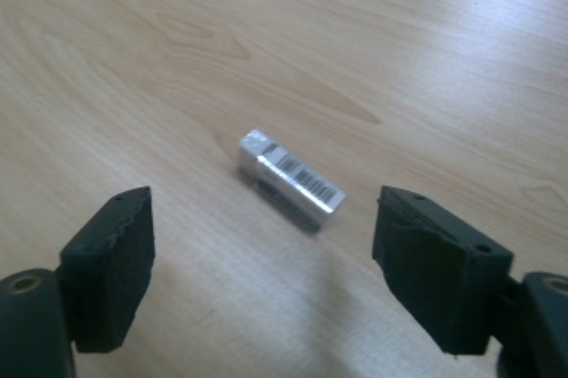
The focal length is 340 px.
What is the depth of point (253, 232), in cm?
13.4
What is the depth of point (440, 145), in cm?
15.5
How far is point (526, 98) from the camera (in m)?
0.169
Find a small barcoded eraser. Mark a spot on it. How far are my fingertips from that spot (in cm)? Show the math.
Where the fingertips would meet: at (261, 208), depth ≈ 11.2 cm
Small barcoded eraser: at (291, 180), depth ≈ 12.7 cm
Ahead = object depth - fingertip depth = 12.7 - 11.2 = 1.5 cm
Right of the fingertips ≈ 1.2 cm
Down from the fingertips ≈ -1.0 cm
Total distance = sqrt(ahead^2 + right^2 + down^2) = sqrt(1.5^2 + 1.2^2 + (-1.0)^2) = 2.2 cm
